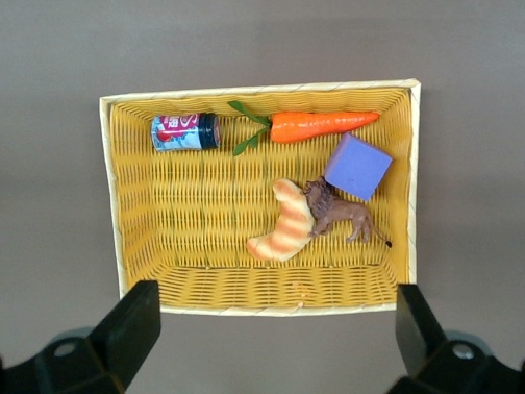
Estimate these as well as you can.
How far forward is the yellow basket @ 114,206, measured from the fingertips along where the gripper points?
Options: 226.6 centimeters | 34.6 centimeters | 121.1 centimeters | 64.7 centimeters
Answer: 34.6 centimeters
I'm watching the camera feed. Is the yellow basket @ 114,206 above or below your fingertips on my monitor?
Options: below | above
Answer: above
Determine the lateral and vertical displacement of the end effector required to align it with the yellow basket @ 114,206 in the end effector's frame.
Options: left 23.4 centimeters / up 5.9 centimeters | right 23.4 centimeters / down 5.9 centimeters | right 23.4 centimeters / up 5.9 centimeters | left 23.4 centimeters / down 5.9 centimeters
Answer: left 23.4 centimeters / down 5.9 centimeters
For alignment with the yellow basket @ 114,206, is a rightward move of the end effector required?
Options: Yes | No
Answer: No
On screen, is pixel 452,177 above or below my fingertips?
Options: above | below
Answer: above
